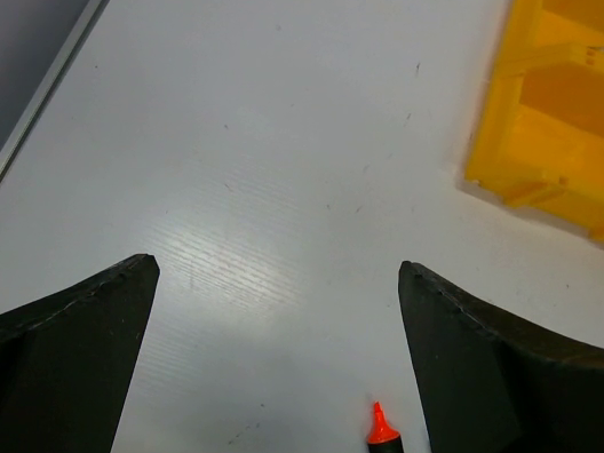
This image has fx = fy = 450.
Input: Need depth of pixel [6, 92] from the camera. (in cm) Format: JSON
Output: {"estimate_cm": 38.0}
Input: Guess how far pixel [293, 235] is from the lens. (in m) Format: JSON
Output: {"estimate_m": 0.390}
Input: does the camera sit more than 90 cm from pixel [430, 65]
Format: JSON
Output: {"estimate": false}
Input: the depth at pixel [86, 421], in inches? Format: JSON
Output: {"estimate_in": 4.0}
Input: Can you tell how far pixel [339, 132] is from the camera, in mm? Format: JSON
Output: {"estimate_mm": 414}
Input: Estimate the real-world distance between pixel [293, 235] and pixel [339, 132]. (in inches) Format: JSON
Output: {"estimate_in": 4.2}
